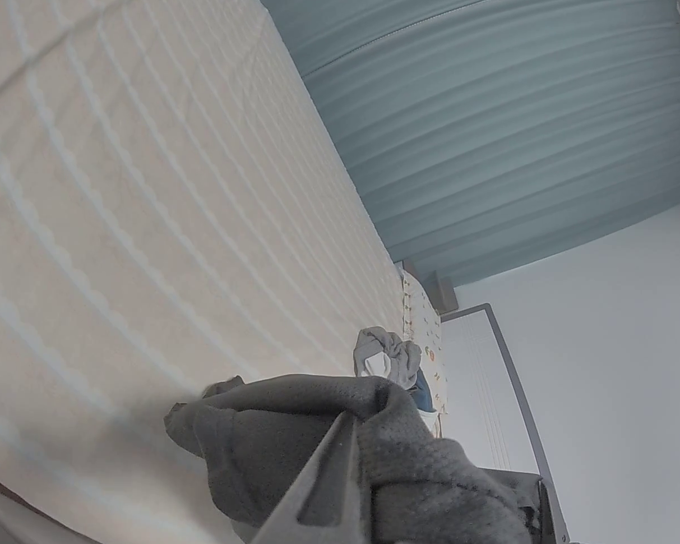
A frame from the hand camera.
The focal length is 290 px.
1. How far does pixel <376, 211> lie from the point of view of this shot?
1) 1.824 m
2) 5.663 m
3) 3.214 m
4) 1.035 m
1)
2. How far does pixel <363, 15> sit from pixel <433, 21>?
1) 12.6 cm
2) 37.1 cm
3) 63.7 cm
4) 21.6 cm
2)
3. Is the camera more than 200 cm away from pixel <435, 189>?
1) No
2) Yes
1)
